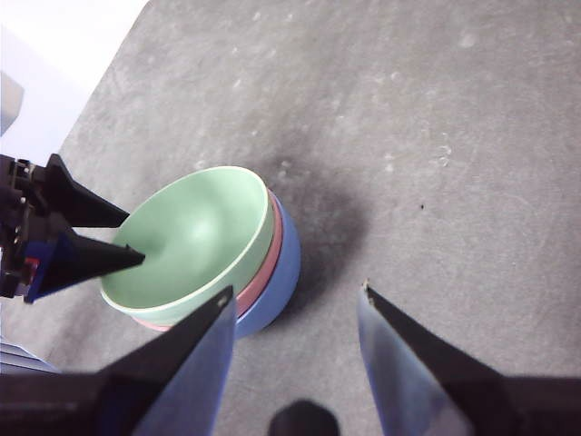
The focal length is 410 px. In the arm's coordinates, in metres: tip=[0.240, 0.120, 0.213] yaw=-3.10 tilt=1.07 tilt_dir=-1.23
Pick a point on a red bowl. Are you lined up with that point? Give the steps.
Red bowl: pixel (270, 263)
Going straight down, the gripper lands at: (438, 410)
Offset right in the picture ≈ -0.082 m
Offset up in the picture ≈ 0.089 m
Picture right, in the arm's axes = (cos(yaw), sin(yaw)) = (cos(-3.10), sin(-3.10)) = (-0.999, -0.042)
Picture up, in the arm's axes = (-sin(yaw), cos(yaw)) = (0.042, -0.999)
Move = offset right * picture right + offset up * picture up = -0.082 * (-0.999, -0.042) + 0.089 * (0.042, -0.999) = (0.086, -0.085) m
New position = tip + move = (0.240, 0.120) + (0.086, -0.085) = (0.326, 0.035) m
Distance to move = sqrt(0.086^2 + (-0.085)^2) = 0.121 m
Lined up (within 0.02 m)? 0.121 >= 0.02, so no
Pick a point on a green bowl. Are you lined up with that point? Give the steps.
Green bowl: pixel (186, 236)
Going straight down, the gripper lands at: (438, 410)
Offset right in the picture ≈ -0.191 m
Offset up in the picture ≈ 0.156 m
Picture right, in the arm's axes = (cos(yaw), sin(yaw)) = (cos(-3.10), sin(-3.10)) = (-0.999, -0.042)
Picture up, in the arm's axes = (-sin(yaw), cos(yaw)) = (0.042, -0.999)
Move = offset right * picture right + offset up * picture up = -0.191 * (-0.999, -0.042) + 0.156 * (0.042, -0.999) = (0.197, -0.148) m
New position = tip + move = (0.240, 0.120) + (0.197, -0.148) = (0.437, -0.028) m
Distance to move = sqrt(0.197^2 + (-0.148)^2) = 0.246 m
Lined up (within 0.02 m)? 0.246 >= 0.02, so no
